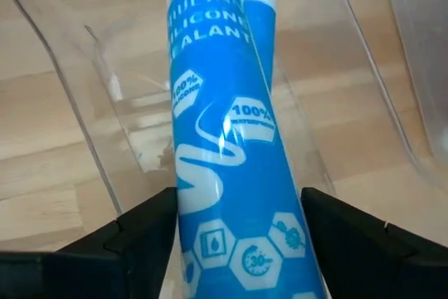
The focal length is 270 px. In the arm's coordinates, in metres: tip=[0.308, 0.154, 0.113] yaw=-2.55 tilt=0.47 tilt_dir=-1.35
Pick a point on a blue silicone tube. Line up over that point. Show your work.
Blue silicone tube: at (224, 142)
Spot straight below the gripper: (231, 199)
Gap right in the image ~ -0.006 m
Gap up in the image ~ 0.022 m
Image right, in the arm's axes = (cos(yaw), sin(yaw)) = (cos(-2.55), sin(-2.55)) = (-0.830, -0.558)
Image up, in the arm's axes = (-sin(yaw), cos(yaw)) = (0.558, -0.830)
Move = gap right * image right + gap up * image up = -0.006 * (-0.830, -0.558) + 0.022 * (0.558, -0.830) = (0.017, -0.015) m
Target = tip + move = (0.308, 0.154) + (0.017, -0.015) = (0.325, 0.139) m
Distance to move = sqrt(0.017**2 + (-0.015)**2) = 0.023 m
Lined up already (within 0.02 m)? 0.023 >= 0.02, so no
